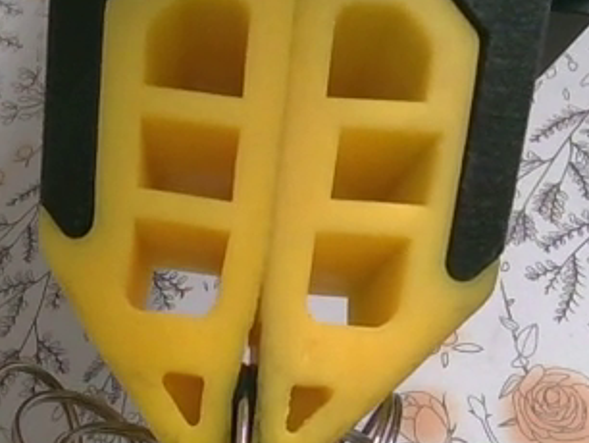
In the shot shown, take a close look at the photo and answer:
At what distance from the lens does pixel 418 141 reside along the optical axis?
8.3cm

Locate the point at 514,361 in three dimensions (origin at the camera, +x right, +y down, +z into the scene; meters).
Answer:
(0.067, 0.043, 0.238)

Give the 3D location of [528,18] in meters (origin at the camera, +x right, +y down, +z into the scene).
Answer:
(0.024, -0.021, 0.081)

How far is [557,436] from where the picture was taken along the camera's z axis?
0.734ft

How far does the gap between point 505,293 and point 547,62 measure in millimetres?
129

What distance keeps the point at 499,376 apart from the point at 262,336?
170 mm

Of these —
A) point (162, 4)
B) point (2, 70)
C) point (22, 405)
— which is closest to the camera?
point (162, 4)

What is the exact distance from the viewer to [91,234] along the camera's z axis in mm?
80

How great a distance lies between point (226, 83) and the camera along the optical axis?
0.295 feet

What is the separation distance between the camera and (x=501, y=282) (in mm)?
255

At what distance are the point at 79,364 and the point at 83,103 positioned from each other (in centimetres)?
18.5

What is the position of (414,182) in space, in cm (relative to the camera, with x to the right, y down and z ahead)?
(1.3, -0.4, 8.6)

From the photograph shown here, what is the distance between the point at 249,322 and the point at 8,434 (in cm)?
18.4

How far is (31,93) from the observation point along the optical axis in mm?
327

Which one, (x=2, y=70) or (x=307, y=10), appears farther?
(x=2, y=70)

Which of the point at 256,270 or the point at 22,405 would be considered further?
the point at 22,405

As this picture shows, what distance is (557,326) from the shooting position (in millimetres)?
244

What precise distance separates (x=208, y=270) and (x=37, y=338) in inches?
7.16

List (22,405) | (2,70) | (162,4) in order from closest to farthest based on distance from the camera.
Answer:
(162,4), (22,405), (2,70)

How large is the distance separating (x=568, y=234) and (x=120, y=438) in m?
0.163

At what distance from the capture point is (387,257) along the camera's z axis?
0.087 metres

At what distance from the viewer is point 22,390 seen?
9.52 inches

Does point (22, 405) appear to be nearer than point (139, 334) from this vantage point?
No
